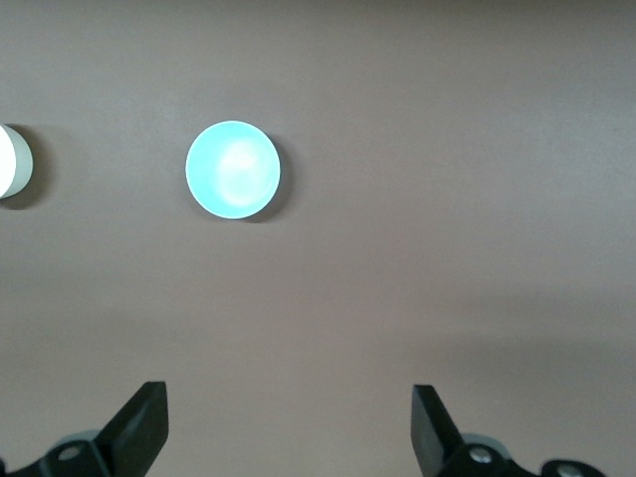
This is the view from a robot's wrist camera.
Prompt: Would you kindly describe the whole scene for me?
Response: The camera looks down on a plain, greyish-beige surface that is mostly empty. A round, light turquoise item sits in the upper left part of the view, and a white rounded item is partly cut off at the left edge. Two dark gripper fingers reach in from the bottom.

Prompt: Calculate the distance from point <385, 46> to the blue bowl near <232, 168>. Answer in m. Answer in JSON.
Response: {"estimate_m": 0.252}

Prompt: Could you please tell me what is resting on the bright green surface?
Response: The surface is actually a greyish beige rather than bright green, and it holds a round turquoise item and a partly visible white one.

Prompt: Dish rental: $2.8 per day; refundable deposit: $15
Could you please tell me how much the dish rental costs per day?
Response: The dish rental costs $2.8 per day.

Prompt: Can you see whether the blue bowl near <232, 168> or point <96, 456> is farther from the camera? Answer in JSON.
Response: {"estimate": "blue bowl near <232, 168>"}

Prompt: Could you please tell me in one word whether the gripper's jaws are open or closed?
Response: Open

